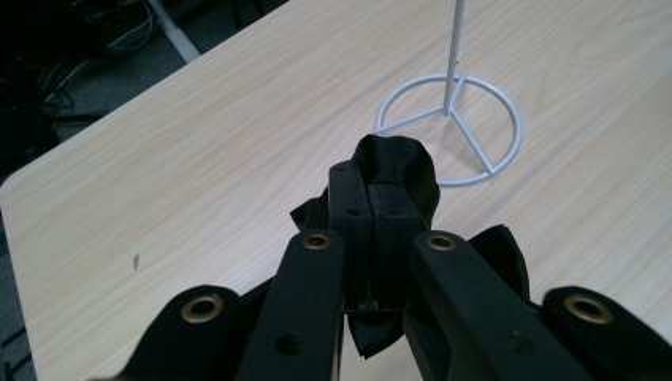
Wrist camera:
How far is pixel column 42, row 191 from where the picture was taken (cm)? Digits only.
Answer: 39.8
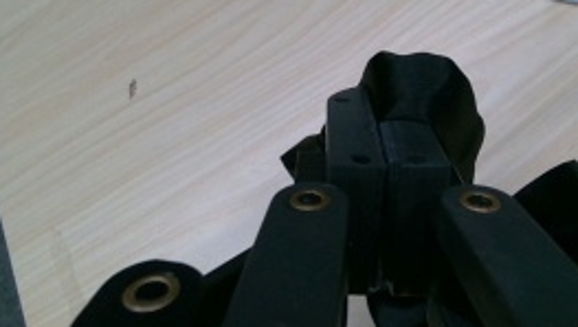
How far is pixel column 71, row 121 from where the picture was taken (cm)? Digits only.
Answer: 34.6
